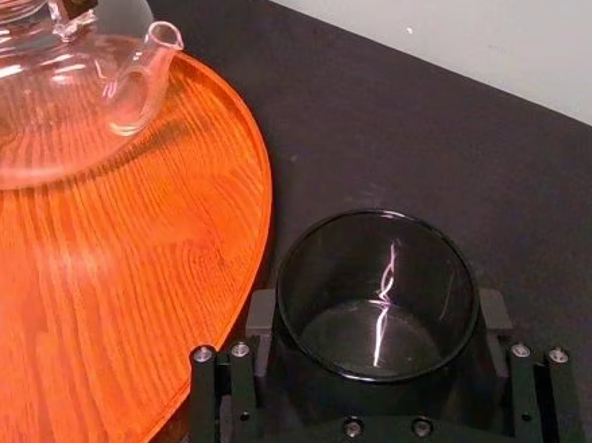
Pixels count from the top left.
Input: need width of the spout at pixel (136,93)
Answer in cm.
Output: 2.2 cm
